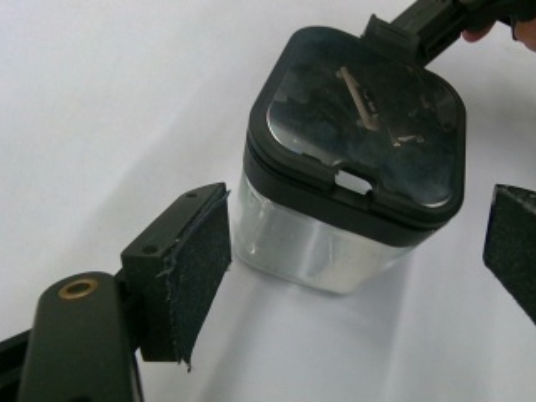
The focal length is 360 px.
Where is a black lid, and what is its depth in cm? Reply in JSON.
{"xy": [354, 153], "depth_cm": 11.3}
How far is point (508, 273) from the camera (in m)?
0.094
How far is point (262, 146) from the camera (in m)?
0.107
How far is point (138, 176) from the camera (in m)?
0.182
